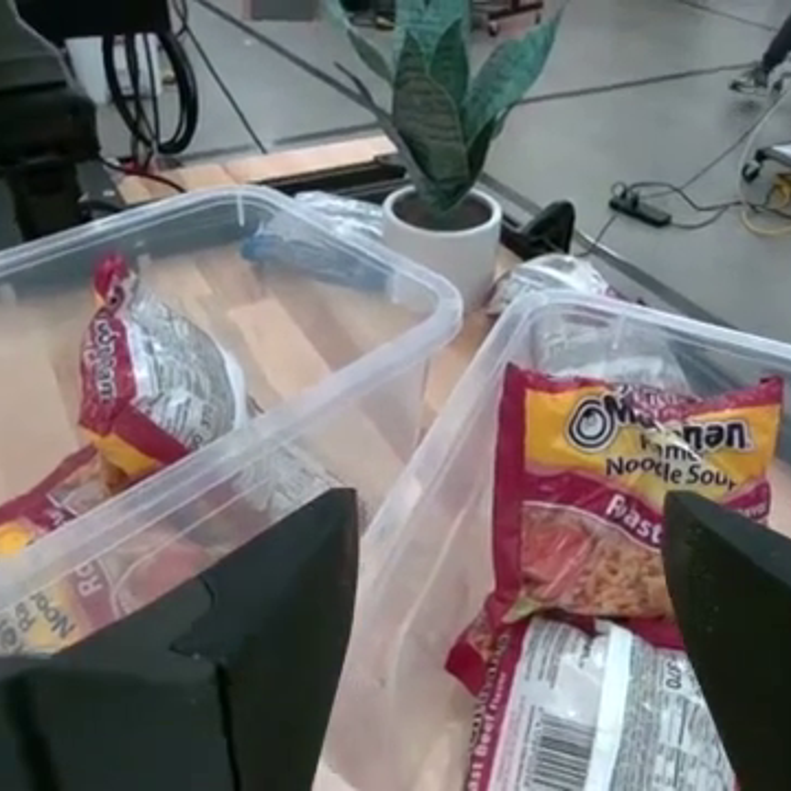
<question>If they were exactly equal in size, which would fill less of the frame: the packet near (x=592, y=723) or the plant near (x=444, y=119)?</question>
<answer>the plant</answer>
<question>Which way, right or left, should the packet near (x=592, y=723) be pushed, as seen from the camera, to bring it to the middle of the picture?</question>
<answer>left</answer>
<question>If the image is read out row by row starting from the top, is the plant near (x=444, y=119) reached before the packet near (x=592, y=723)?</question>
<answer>yes</answer>
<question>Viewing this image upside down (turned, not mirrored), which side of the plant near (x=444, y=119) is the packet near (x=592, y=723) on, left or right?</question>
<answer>left</answer>
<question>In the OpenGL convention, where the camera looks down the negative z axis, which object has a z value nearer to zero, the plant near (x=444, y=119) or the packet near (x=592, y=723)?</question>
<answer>the packet</answer>
